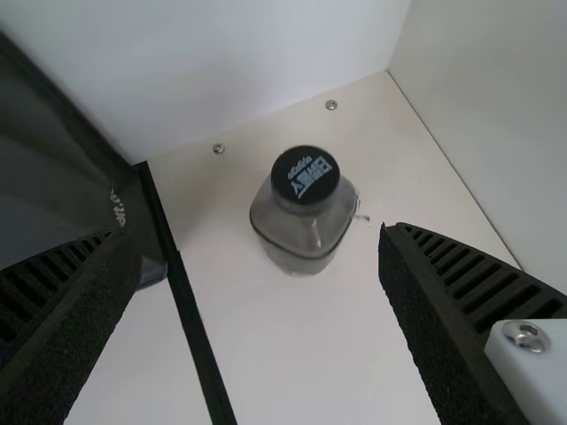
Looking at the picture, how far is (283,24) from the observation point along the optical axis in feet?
0.998

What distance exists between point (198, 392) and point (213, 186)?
20.0 centimetres

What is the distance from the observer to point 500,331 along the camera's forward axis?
0.062 metres

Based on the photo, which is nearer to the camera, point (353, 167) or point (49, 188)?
point (49, 188)

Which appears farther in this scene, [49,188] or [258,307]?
[258,307]

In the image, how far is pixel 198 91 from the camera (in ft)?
1.093

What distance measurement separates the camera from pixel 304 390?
0.303 meters

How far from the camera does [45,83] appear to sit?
25.7 centimetres

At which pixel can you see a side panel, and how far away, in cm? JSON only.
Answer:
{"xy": [496, 106], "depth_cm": 28.7}

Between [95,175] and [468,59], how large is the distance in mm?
321

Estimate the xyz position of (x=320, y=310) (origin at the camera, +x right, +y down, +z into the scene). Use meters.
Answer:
(0.034, 0.092, 0.326)

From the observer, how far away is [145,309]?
333 millimetres

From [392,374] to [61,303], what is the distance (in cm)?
29.7

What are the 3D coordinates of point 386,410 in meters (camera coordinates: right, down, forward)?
(0.088, 0.170, 0.295)

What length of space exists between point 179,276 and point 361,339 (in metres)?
0.184

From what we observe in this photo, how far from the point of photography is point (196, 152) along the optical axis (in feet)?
1.278

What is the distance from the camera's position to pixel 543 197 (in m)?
0.279

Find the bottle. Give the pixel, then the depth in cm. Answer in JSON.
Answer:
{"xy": [306, 232], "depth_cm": 21.3}

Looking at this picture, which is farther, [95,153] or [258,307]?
[258,307]
